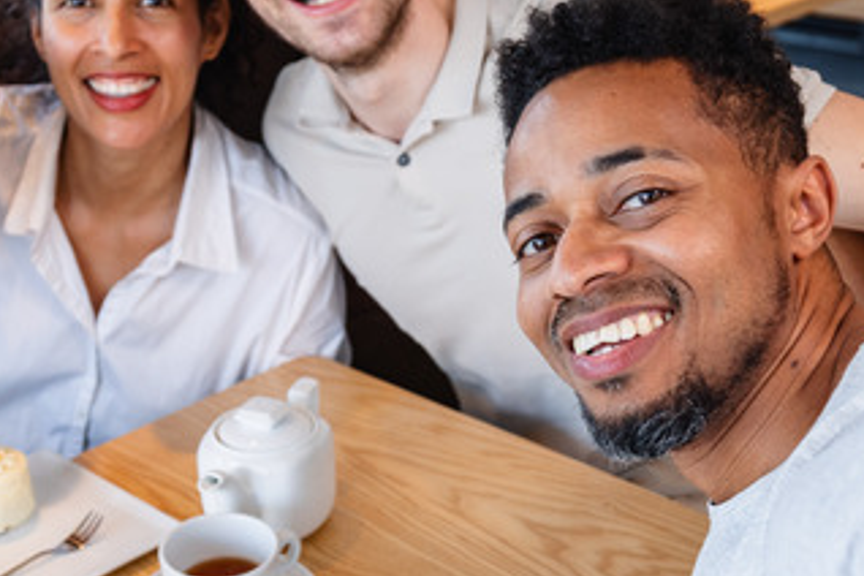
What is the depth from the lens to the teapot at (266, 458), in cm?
140.3
